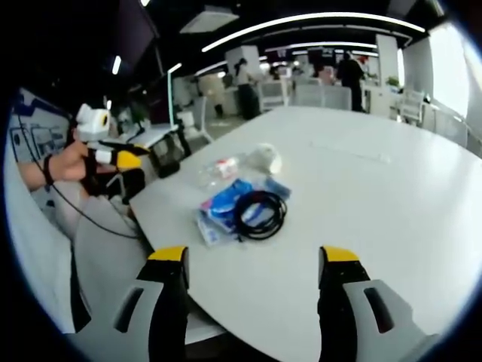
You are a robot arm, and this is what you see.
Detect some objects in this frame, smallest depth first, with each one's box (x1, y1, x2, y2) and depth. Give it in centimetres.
- black coiled cable: [233, 191, 287, 241], 27.9 cm
- blue plastic package: [197, 177, 291, 245], 30.6 cm
- white paper cup: [249, 143, 282, 174], 42.3 cm
- clear plastic bottle: [199, 154, 246, 190], 47.2 cm
- white chair: [322, 85, 352, 111], 91.5 cm
- white chair: [293, 84, 324, 107], 104.3 cm
- white chair: [186, 97, 214, 143], 154.8 cm
- white chair: [258, 81, 288, 112], 242.4 cm

